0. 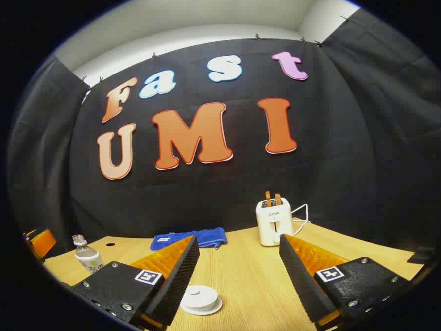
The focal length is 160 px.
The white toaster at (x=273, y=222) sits 46.2 centimeters from the camera.
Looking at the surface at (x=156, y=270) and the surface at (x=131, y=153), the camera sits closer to the surface at (x=156, y=270).
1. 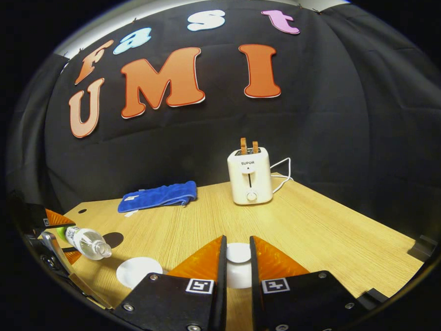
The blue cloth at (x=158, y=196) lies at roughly 59.2 centimeters from the camera.
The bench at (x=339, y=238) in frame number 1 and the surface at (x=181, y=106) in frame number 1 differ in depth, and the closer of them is the bench at (x=339, y=238) in frame number 1.
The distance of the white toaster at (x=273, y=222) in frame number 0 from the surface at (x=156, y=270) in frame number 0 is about 45.9 centimeters.
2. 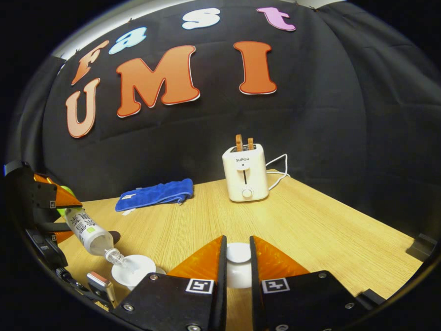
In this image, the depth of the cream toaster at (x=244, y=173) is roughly 43.8 centimeters.
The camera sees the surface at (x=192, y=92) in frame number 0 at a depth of 74.5 centimeters.
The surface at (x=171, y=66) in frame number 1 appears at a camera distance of 53.6 centimeters.
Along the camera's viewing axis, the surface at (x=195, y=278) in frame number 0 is 32.9 centimeters out.
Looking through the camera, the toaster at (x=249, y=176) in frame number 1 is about 43.8 centimeters away.
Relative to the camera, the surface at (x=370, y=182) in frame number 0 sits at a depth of 51.8 centimeters.
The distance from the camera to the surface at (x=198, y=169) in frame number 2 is 70.4 centimeters.
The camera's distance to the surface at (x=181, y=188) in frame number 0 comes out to 72.8 centimeters.
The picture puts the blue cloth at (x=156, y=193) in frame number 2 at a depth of 60.0 centimeters.
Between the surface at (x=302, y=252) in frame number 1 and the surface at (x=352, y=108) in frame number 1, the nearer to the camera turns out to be the surface at (x=302, y=252) in frame number 1.
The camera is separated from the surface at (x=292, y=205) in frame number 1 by 40.2 centimeters.
